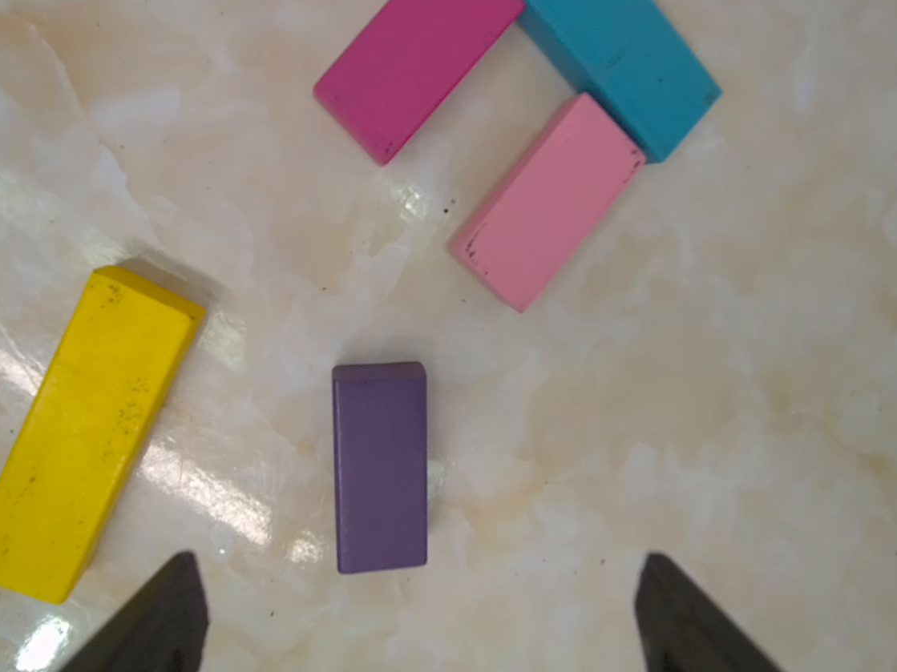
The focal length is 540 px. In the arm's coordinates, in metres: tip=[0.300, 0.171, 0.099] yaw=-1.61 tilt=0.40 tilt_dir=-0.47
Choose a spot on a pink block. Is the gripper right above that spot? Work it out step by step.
Pink block: at (454, 8)
Where the gripper would land: (392, 440)
Offset right in the image ~ 0.017 m
Offset up in the image ~ 0.120 m
Image right, in the arm's axes = (cos(yaw), sin(yaw)) = (cos(-1.61), sin(-1.61)) = (-0.039, -0.999)
Image up, in the arm's axes = (-sin(yaw), cos(yaw)) = (0.999, -0.039)
Move = offset right * image right + offset up * image up = 0.017 * (-0.039, -0.999) + 0.120 * (0.999, -0.039) = (0.119, -0.022) m
Target = tip + move = (0.300, 0.171) + (0.119, -0.022) = (0.419, 0.149) m
Distance to move = sqrt(0.119**2 + (-0.022)**2) = 0.121 m
Lined up (within 0.02 m)? 0.121 >= 0.02, so no
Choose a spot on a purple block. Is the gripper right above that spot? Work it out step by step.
Purple block: at (378, 392)
Where the gripper would land: (392, 440)
Offset right in the image ~ -0.004 m
Offset up in the image ~ 0.014 m
Image right, in the arm's axes = (cos(yaw), sin(yaw)) = (cos(-1.61), sin(-1.61)) = (-0.039, -0.999)
Image up, in the arm's axes = (-sin(yaw), cos(yaw)) = (0.999, -0.039)
Move = offset right * image right + offset up * image up = -0.004 * (-0.039, -0.999) + 0.014 * (0.999, -0.039) = (0.014, 0.003) m
Target = tip + move = (0.300, 0.171) + (0.014, 0.003) = (0.314, 0.174) m
Distance to move = sqrt(0.014**2 + 0.003**2) = 0.014 m
Lined up (within 0.02 m)? 0.014 < 0.02, so yes
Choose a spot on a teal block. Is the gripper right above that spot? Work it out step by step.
Teal block: at (592, 18)
Where the gripper would land: (392, 440)
Offset right in the image ~ 0.060 m
Offset up in the image ~ 0.120 m
Image right, in the arm's axes = (cos(yaw), sin(yaw)) = (cos(-1.61), sin(-1.61)) = (-0.039, -0.999)
Image up, in the arm's axes = (-sin(yaw), cos(yaw)) = (0.999, -0.039)
Move = offset right * image right + offset up * image up = 0.060 * (-0.039, -0.999) + 0.120 * (0.999, -0.039) = (0.118, -0.065) m
Target = tip + move = (0.300, 0.171) + (0.118, -0.065) = (0.418, 0.106) m
Distance to move = sqrt(0.118**2 + (-0.065)**2) = 0.135 m
Lined up (within 0.02 m)? 0.135 >= 0.02, so no
